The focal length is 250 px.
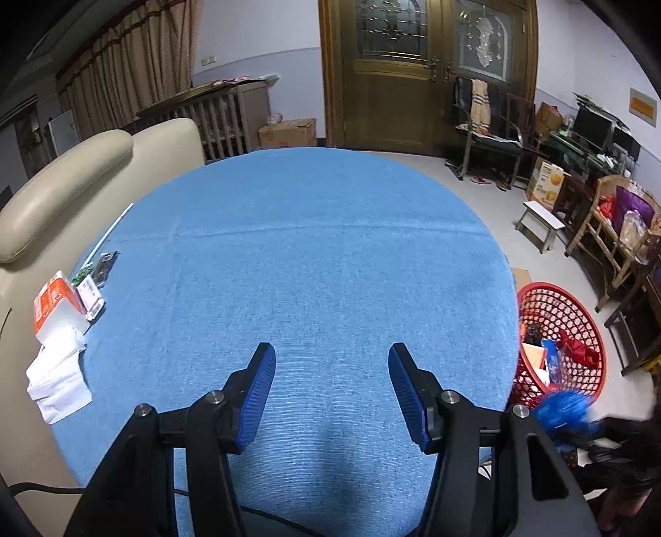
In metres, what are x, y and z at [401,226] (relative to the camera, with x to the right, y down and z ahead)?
(0.110, -0.089, 0.372)

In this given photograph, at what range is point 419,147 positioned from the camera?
228.1 cm

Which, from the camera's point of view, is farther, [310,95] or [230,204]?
[310,95]

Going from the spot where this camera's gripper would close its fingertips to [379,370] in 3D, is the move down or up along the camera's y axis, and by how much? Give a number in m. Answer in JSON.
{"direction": "down", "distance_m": 0.045}

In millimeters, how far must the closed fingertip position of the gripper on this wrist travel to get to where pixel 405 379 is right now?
50

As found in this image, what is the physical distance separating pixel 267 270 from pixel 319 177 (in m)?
0.288

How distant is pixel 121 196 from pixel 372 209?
68.3 centimetres

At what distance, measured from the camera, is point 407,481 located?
150 mm

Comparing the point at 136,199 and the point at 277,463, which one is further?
the point at 136,199

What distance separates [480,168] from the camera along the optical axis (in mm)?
2126

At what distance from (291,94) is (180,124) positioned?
5.974ft

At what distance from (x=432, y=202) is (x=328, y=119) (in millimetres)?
2291

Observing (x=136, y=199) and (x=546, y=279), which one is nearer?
(x=136, y=199)

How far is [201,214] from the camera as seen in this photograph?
0.437 metres

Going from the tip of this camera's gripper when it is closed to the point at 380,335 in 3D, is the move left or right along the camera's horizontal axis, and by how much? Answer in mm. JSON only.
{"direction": "right", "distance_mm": 51}

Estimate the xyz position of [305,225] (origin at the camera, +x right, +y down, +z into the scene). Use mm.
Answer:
(-38, -90, 381)

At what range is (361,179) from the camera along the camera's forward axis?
49.2 cm

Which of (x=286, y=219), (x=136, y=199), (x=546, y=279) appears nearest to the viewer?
(x=286, y=219)

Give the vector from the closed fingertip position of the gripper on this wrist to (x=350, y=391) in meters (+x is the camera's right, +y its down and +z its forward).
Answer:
(0.018, 0.059, 0.080)

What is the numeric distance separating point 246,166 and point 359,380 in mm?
608

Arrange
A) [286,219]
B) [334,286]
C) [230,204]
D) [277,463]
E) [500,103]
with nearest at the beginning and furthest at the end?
[277,463]
[334,286]
[286,219]
[230,204]
[500,103]

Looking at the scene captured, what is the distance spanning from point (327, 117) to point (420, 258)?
2.447 m

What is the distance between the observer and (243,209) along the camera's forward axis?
43.2 cm

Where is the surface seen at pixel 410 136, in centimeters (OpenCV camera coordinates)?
(83.0, -153.9, 221.8)

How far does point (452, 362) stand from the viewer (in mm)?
220

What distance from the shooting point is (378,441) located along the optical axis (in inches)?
6.97

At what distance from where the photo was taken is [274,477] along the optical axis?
6.20 inches
